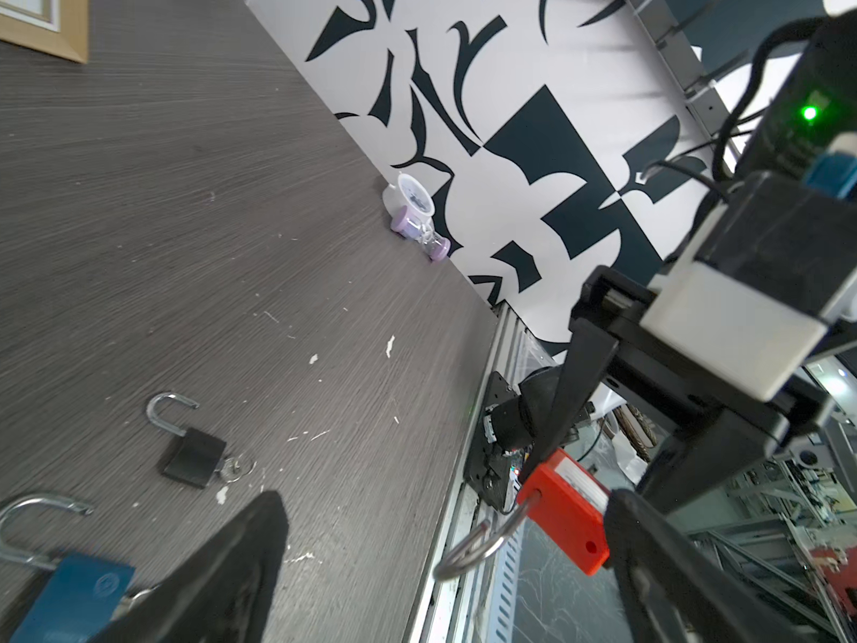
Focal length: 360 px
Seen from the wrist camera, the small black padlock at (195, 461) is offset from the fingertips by 170 mm left.
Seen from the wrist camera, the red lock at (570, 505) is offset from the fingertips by 55 mm right.
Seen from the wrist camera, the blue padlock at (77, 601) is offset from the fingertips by 187 mm left.
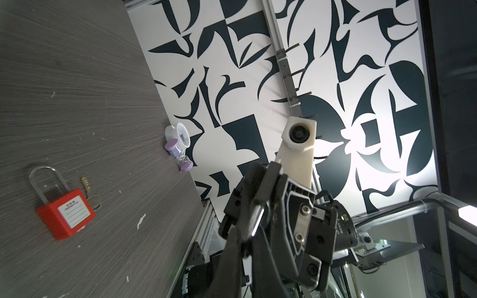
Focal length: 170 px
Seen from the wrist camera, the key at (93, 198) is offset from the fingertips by 236 mm left.
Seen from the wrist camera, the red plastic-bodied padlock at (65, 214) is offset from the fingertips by 222 mm left.
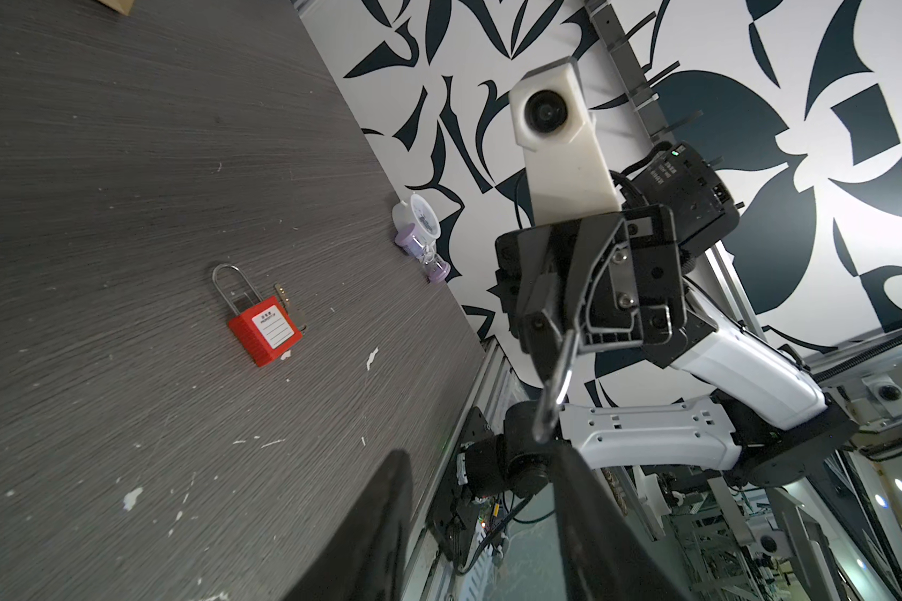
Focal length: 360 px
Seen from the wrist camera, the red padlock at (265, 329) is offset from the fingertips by 181 mm left.
